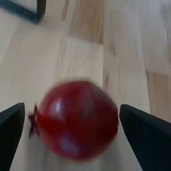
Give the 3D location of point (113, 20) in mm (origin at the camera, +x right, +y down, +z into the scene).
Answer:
(32, -78, 191)

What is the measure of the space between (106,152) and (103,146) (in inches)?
1.45

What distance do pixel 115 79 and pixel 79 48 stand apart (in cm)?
4.7

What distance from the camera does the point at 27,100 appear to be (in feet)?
0.38

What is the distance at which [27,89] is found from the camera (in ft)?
0.39

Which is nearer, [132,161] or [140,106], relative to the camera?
[132,161]

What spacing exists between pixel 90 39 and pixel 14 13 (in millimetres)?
85

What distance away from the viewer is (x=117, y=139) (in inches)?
4.81

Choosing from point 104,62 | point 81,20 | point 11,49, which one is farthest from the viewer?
point 81,20

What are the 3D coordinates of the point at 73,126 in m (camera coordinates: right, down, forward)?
(-0.006, 0.020, 0.075)

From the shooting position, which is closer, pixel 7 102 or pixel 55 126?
pixel 55 126

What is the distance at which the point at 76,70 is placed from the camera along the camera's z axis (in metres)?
0.14

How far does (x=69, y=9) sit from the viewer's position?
0.18 m

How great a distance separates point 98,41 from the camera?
16.7 centimetres

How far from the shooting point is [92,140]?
0.08m

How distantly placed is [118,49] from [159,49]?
0.05 m

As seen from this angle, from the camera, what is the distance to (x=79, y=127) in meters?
0.07
